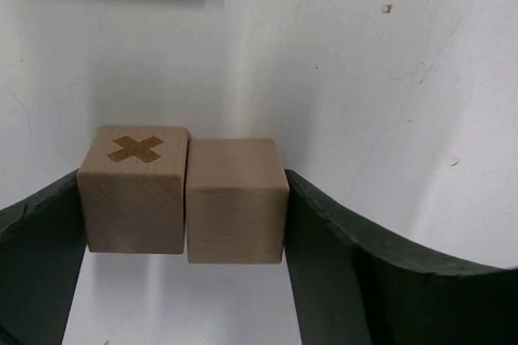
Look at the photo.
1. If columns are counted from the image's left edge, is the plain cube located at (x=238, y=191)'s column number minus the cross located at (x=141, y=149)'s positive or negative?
Positive.
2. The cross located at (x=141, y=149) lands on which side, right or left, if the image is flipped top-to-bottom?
Left.
